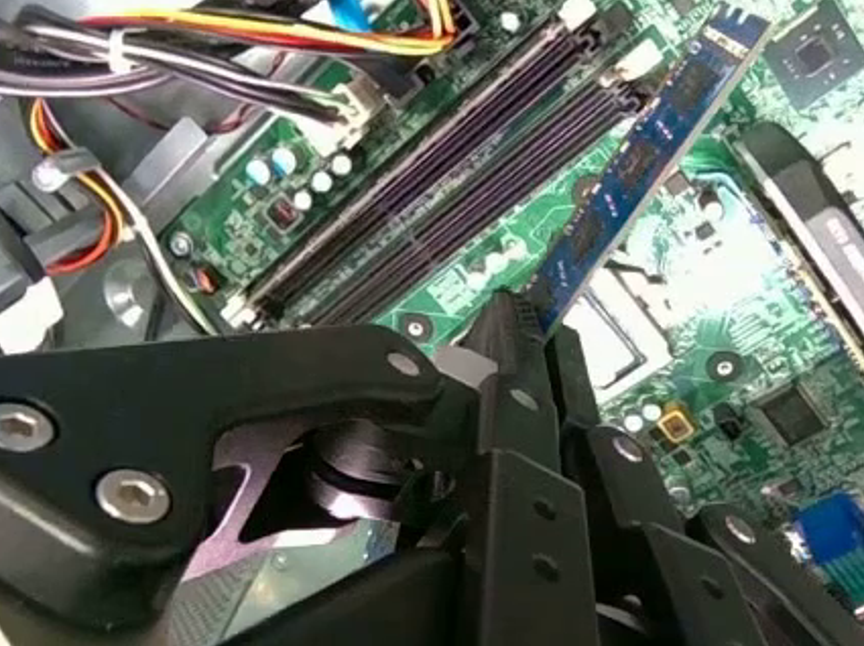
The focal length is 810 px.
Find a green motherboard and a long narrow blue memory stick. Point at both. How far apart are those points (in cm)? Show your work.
Green motherboard: at (761, 407), depth ≈ 27.6 cm
Long narrow blue memory stick: at (724, 49), depth ≈ 14.5 cm
Offset across the image ≈ 8.6 cm
Depth offset = 27.6 − 14.5 = 13.1 cm
Straight-line distance = √(offset across the image² + depth offset²) = √(8.6² + 13.1²) = 15.7 cm
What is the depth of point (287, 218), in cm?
26.1
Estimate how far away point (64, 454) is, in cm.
7.4
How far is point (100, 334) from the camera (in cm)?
31.3
